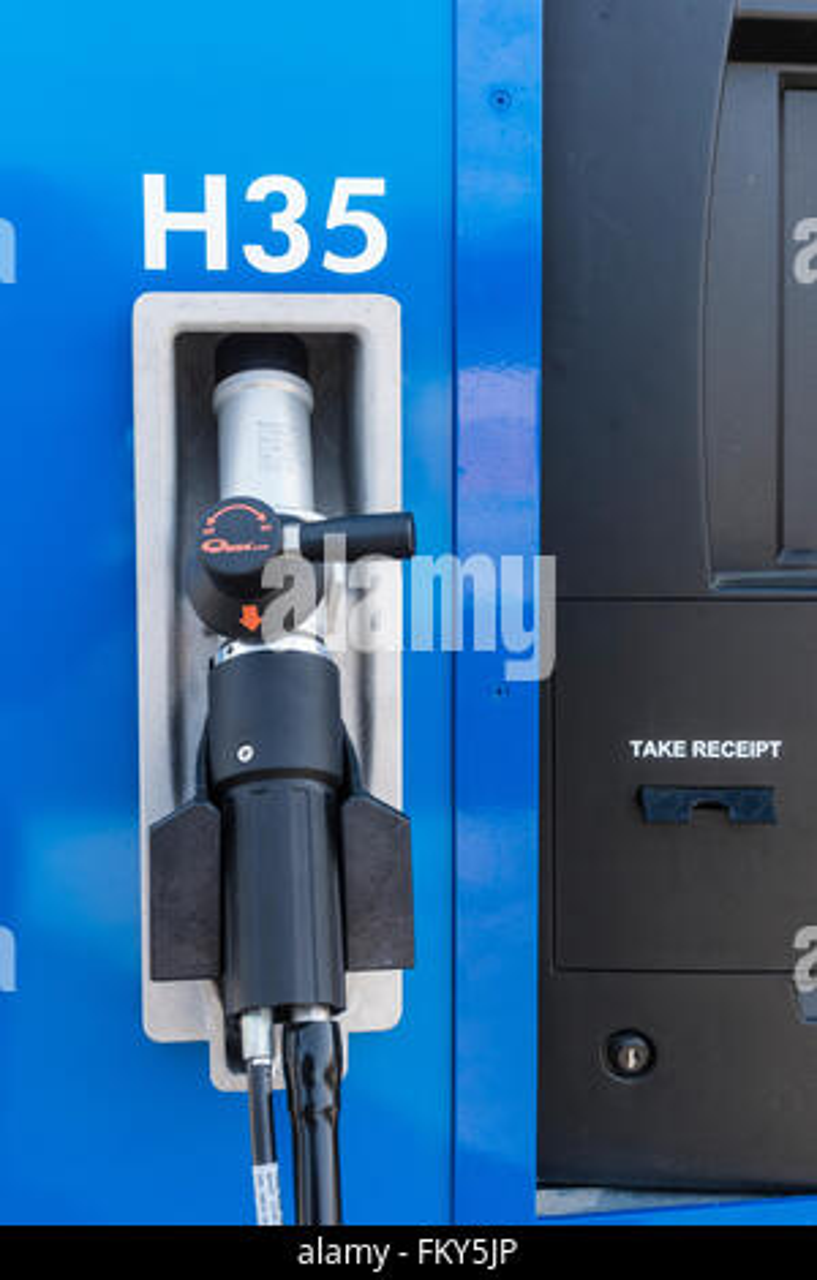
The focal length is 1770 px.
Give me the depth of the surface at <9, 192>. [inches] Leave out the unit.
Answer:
42.1
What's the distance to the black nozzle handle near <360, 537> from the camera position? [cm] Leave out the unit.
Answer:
96.1
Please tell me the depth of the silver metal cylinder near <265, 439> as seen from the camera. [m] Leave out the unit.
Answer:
1.026
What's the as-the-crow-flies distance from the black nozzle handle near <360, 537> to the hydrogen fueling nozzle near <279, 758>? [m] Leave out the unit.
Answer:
0.127
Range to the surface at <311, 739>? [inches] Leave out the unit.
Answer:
37.9
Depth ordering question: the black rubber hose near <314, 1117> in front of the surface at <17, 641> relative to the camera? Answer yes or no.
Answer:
Yes.
